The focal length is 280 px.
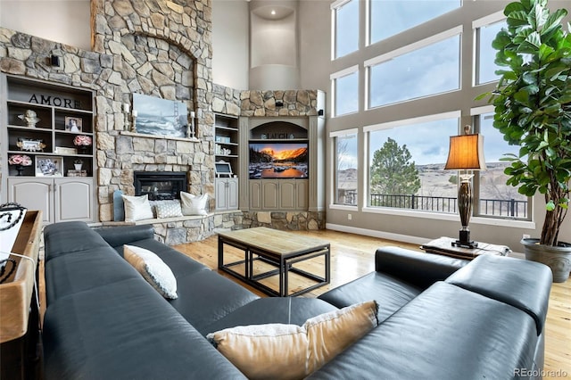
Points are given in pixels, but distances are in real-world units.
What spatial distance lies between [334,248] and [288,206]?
195 cm

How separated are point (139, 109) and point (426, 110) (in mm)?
4913

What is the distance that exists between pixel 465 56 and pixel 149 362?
5.27 meters

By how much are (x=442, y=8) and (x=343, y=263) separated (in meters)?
4.41

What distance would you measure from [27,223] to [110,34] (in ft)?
14.3

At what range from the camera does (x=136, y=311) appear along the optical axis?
83 cm

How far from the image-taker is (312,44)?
651 cm

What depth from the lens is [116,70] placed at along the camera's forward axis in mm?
4570

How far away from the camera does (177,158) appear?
5227 millimetres

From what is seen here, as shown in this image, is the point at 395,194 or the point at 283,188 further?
the point at 283,188

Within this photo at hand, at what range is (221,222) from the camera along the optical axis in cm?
583

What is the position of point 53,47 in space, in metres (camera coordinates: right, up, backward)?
(-3.36, 2.06, -4.00)

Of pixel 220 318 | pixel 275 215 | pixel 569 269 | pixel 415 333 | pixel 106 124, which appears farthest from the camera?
pixel 275 215

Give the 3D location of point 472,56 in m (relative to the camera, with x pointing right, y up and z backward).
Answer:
(2.79, 1.99, -4.13)

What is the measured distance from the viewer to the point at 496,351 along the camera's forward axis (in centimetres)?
71

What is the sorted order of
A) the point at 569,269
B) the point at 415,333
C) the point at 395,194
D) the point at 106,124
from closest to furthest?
the point at 415,333, the point at 569,269, the point at 106,124, the point at 395,194

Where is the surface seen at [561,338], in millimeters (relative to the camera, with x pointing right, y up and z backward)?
(2013, -1083, -2018)

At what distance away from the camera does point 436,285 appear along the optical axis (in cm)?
110

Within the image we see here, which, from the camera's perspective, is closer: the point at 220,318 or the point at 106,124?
the point at 220,318

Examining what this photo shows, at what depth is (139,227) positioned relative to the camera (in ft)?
9.59

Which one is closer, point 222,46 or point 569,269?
point 569,269

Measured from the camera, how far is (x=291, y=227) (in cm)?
618

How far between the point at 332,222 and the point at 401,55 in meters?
3.52
